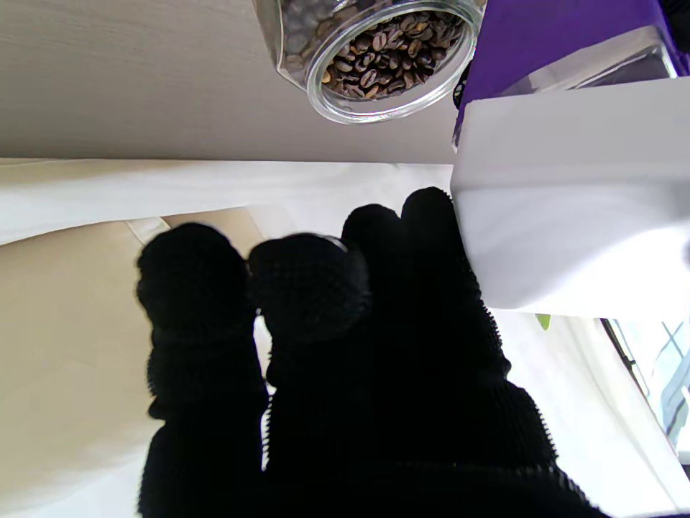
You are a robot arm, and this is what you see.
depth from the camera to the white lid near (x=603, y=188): 8.1 cm
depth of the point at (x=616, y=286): 9.7 cm
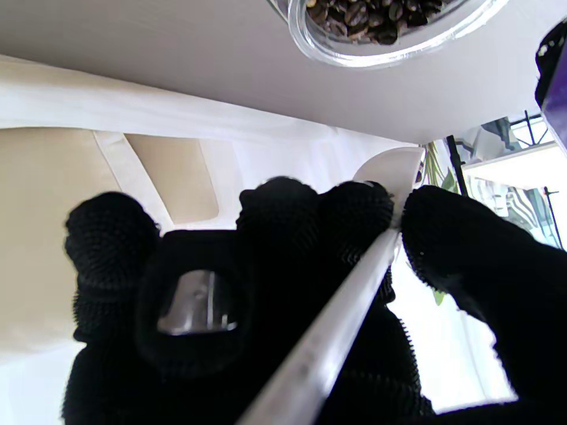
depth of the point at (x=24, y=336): 24.8 cm
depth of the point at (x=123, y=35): 29.4 cm
